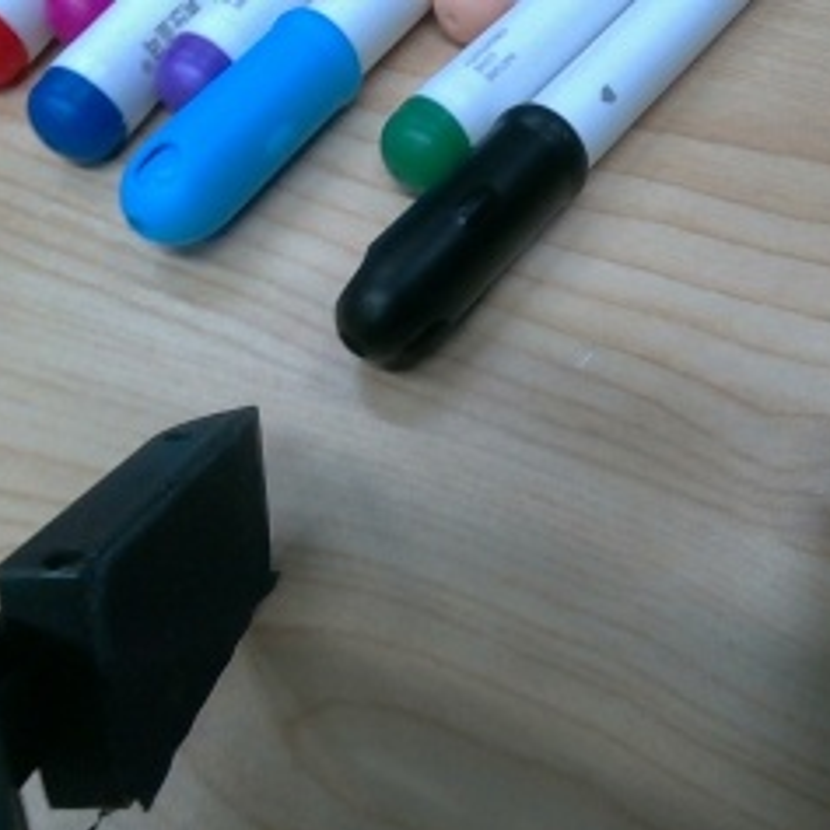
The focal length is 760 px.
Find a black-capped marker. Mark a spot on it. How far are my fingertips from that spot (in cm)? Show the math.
Where the fingertips would meet: at (559, 464), depth ≈ 11.2 cm
Black-capped marker: at (471, 222), depth ≈ 10.8 cm
Ahead = object depth − fingertip depth = 10.8 − 11.2 = -0.4 cm
Right of the fingertips ≈ -1.3 cm
Down from the fingertips ≈ -3.4 cm
Distance = √(ahead² + right² + down²) = √((-0.4)² + (-1.3)² + (-3.4)²) = 3.7 cm
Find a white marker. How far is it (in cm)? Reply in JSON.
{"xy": [541, 36], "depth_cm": 12.8}
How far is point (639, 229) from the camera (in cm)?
12.7
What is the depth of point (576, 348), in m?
0.116
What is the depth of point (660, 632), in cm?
9.7
